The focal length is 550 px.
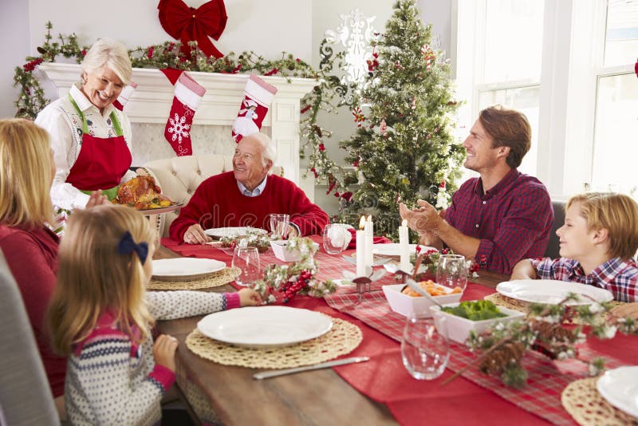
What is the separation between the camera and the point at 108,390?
3.32 ft

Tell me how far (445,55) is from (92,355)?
4.48m

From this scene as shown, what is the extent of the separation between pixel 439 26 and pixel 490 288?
384 centimetres

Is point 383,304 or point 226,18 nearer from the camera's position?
point 383,304

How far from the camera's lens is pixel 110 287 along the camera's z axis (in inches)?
42.3

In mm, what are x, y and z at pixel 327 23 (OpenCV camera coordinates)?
(78, -1762, 5148)

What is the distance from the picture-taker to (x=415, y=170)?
4418 millimetres

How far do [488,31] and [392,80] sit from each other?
1.04 meters

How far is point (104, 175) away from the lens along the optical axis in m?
2.63

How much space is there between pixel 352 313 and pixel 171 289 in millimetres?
558

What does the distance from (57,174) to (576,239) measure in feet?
6.73

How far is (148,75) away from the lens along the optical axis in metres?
4.00

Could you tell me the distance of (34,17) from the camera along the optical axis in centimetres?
380

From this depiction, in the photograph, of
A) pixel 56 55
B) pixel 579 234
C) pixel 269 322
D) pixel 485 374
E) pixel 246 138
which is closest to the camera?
pixel 485 374

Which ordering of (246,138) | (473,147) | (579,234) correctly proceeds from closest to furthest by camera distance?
(579,234) < (473,147) < (246,138)

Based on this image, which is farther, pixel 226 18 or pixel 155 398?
pixel 226 18

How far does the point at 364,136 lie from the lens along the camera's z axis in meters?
4.59

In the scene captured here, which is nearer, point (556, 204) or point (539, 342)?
point (539, 342)

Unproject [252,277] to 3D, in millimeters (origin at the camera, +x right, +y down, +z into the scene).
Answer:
(-183, 177, 1522)

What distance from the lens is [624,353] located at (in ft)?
3.55

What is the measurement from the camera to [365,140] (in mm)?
4570

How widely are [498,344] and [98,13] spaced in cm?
392

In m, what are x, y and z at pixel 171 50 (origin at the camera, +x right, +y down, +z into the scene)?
(-1.10, -1.22, 4.14)
